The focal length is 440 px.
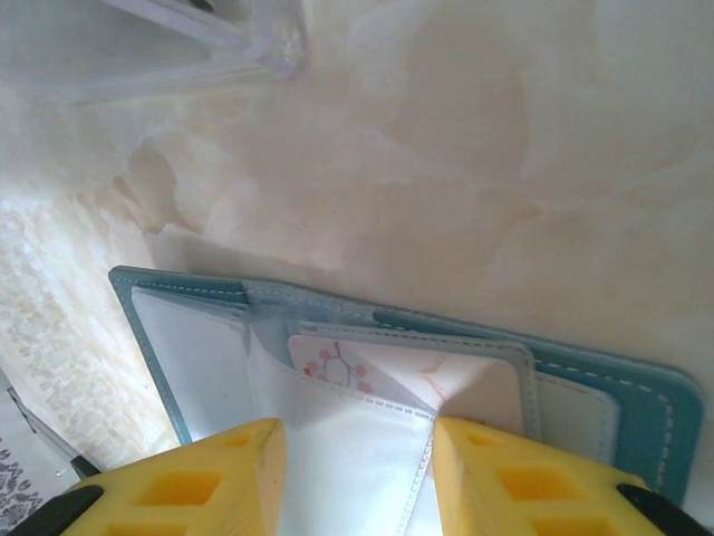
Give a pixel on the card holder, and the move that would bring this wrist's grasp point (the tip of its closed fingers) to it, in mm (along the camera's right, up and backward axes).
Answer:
[661, 415], offset (48, 12, 24)

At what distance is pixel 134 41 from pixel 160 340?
83 mm

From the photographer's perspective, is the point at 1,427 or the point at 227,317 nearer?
the point at 227,317

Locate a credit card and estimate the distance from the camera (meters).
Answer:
(446, 377), 0.087 meters

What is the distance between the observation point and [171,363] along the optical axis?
0.139m

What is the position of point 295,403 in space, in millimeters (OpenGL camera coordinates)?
(-16, -34, -114)

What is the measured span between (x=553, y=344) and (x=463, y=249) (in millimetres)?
23

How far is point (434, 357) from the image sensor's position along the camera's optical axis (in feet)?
0.284

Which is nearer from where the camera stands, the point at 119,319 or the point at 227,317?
the point at 227,317

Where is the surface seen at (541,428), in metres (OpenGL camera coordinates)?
(0.035, -0.030, -0.084)

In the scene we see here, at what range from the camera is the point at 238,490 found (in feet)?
0.205

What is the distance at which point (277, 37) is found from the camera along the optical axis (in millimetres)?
82

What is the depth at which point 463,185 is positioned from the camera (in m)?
0.073

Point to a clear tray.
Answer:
[223,50]

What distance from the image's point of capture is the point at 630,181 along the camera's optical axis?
59mm

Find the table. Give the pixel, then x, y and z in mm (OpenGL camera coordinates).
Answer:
(502, 168), at (23, 16, -68)

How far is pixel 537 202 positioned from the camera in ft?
0.221

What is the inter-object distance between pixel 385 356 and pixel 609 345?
0.042 m

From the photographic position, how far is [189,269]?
14.2 centimetres

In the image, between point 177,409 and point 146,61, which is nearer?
point 146,61

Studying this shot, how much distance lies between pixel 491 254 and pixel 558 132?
0.074ft
